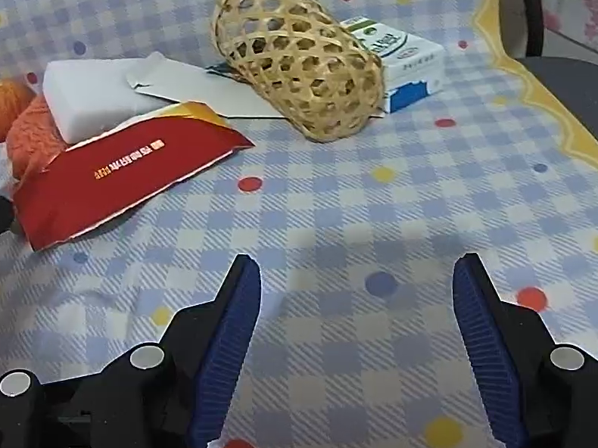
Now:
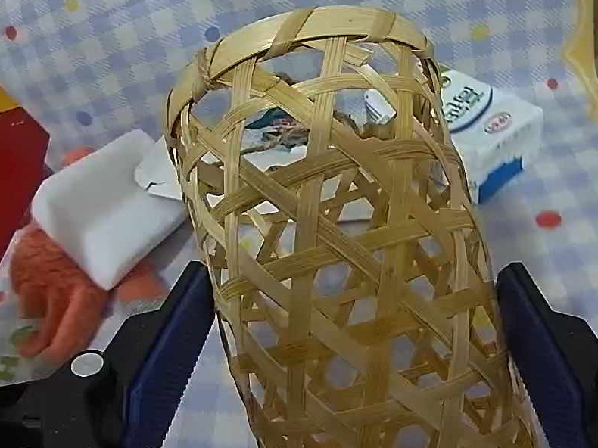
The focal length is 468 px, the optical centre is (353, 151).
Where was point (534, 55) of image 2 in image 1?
[448, 20]
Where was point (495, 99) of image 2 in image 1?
[408, 40]
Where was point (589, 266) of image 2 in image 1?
[474, 149]
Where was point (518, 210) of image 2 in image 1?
[421, 117]
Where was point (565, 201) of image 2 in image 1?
[460, 113]
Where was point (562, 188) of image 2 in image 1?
[459, 105]
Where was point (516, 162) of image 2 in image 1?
[422, 84]
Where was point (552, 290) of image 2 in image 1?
[443, 160]
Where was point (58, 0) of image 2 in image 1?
out of view
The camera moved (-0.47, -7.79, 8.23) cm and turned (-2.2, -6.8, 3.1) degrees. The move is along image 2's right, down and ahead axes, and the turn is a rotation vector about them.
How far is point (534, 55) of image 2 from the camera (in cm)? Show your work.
Match in image 1: (448, 20)
Lens distortion: too large to triangulate
Depth ≈ 34.7 cm
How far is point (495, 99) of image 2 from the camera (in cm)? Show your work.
Match in image 1: (408, 40)
Lens distortion: small
Corrected for the turn = (408, 40) rotated by (2.2, 6.8, -3.1) degrees = (459, 14)
Parallax in y = 14 - 99 = -85 px
Pixels from centre = 14 - 151 = -137 px
Depth = (focal length * move down - pixels from centre * move ahead) / parallax = (468 * (-7.79) - (-137) * 8.23) / (-85) = (-3645.72 - (-1127.51)) / (-85) = -2518.21 / (-85) = 29.6 cm
